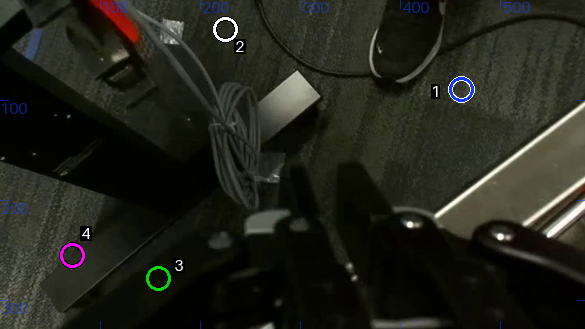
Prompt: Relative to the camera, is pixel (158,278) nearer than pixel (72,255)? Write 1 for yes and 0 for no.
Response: 1

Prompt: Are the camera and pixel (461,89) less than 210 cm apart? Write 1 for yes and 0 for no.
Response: 1

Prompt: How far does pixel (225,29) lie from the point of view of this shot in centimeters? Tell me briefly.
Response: Estimated at 110.0 cm.

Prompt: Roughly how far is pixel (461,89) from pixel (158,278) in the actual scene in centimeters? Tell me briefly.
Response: Somewhere around 96.5 cm.

